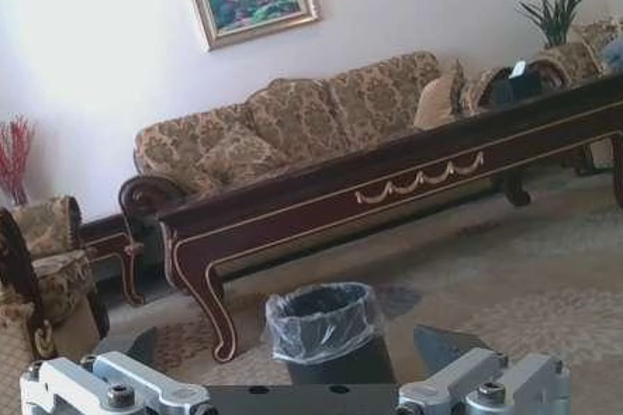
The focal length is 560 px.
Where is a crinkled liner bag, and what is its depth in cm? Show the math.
Location: (319, 322)
Opposite edges: (272, 336), (378, 306)
Size in pixels = sqrt((378 - 272)^2 + (336 - 306)^2) = 110 px
True size: about 21.7 cm
Depth = focal length * true size / size in pixels = 560 * 21.7 / 110 = 110.5 cm
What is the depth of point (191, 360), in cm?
184.2
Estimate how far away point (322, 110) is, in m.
3.530
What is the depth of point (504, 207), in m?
2.677
